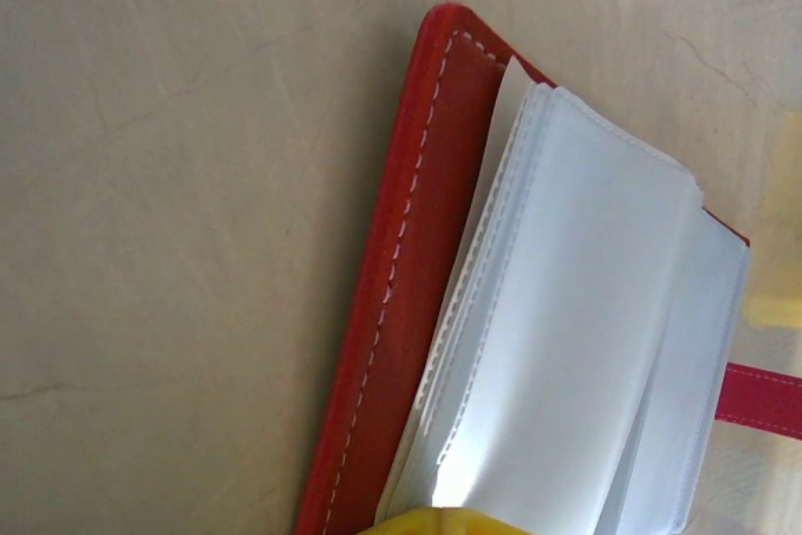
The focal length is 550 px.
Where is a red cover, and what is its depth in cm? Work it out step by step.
Position in the image: (457, 67)
Edge pixels: (294, 532), (492, 32)
Size in the image = sqrt((492 - 294)^2 + (532 - 32)^2) = 538 px
Actual size ≈ 7.4 cm
Depth = focal length * actual size / size in the image = 550 * 7.4 / 538 = 7.6 cm
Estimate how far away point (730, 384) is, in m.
0.18
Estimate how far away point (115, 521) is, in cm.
5.9
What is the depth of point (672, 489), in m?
0.16
